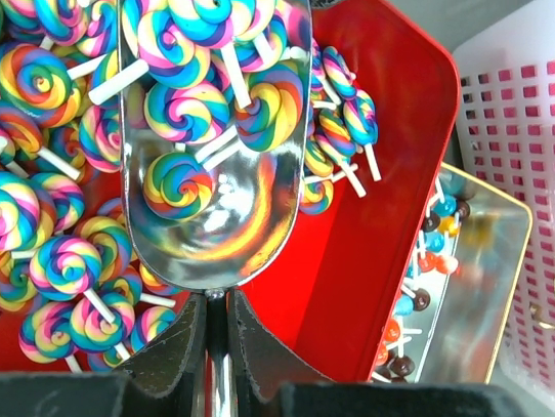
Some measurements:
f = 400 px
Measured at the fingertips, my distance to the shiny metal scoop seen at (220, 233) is 2.9 centimeters.
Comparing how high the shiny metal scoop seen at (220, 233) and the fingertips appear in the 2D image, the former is higher.
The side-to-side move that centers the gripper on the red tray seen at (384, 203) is 8.0 centimeters right.
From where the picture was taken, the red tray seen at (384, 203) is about 19.6 centimeters away.
